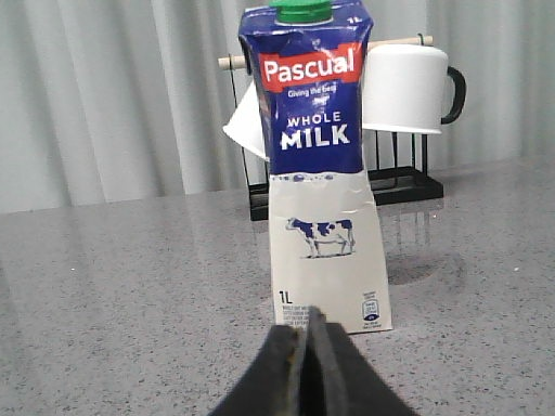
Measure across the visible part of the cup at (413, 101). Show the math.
Physical size ~ 8.5 cm
Opposite edges: (411, 132), (417, 46)
Size in the image = sqrt((417 - 411)**2 + (132 - 46)**2) = 86 px
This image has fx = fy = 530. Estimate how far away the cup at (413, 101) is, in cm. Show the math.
Depth = focal length * physical size / size in the image = 530 * 8.5 / 86 = 52.4 cm
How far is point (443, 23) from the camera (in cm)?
72.8
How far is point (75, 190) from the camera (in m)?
0.779
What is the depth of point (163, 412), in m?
0.285
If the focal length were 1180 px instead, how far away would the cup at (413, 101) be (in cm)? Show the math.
Depth = focal length * physical size / size in the image = 1180 * 8.5 / 86 = 116.6 cm
